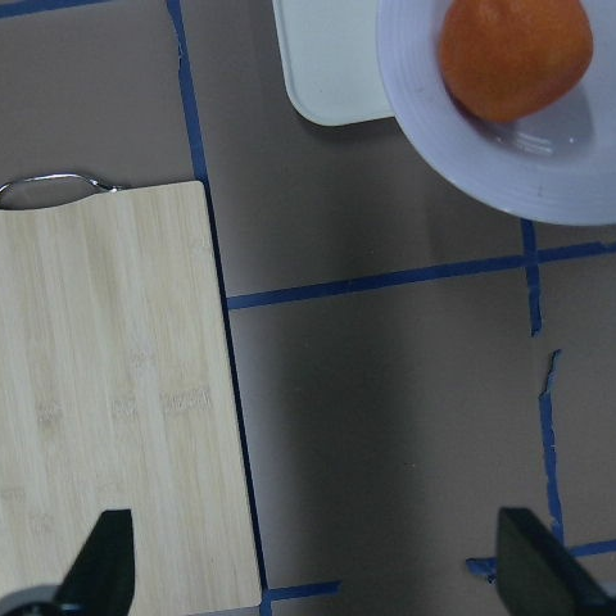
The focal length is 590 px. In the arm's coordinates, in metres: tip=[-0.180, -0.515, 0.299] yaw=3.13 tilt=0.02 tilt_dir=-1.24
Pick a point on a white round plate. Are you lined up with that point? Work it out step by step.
White round plate: at (610, 146)
Spot straight below the gripper: (283, 350)
Error right in the picture ≈ 0.212 m
Error up in the picture ≈ 0.140 m
Picture right, in the arm's axes = (cos(yaw), sin(yaw)) = (cos(3.13), sin(3.13)) = (-1.000, 0.012)
Picture up, in the arm's axes = (-sin(yaw), cos(yaw)) = (-0.012, -1.000)
Move = error right · picture right + error up · picture up = 0.212 · (-1.000, 0.012) + 0.140 · (-0.012, -1.000) = (-0.214, -0.137) m
New position = tip + move = (-0.180, -0.515) + (-0.214, -0.137) = (-0.394, -0.652) m
Length of the move = √((-0.214)² + (-0.137)²) = 0.254 m
Lined up (within 0.02 m)? 0.254 ≥ 0.02, so no
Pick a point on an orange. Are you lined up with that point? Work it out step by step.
Orange: at (512, 54)
Spot straight below the gripper: (283, 350)
Error right in the picture ≈ 0.123 m
Error up in the picture ≈ 0.179 m
Picture right, in the arm's axes = (cos(yaw), sin(yaw)) = (cos(3.13), sin(3.13)) = (-1.000, 0.012)
Picture up, in the arm's axes = (-sin(yaw), cos(yaw)) = (-0.012, -1.000)
Move = error right · picture right + error up · picture up = 0.123 · (-1.000, 0.012) + 0.179 · (-0.012, -1.000) = (-0.125, -0.178) m
New position = tip + move = (-0.180, -0.515) + (-0.125, -0.178) = (-0.305, -0.693) m
Length of the move = √((-0.125)² + (-0.178)²) = 0.218 m
Lined up (within 0.02 m)? 0.218 ≥ 0.02, so no
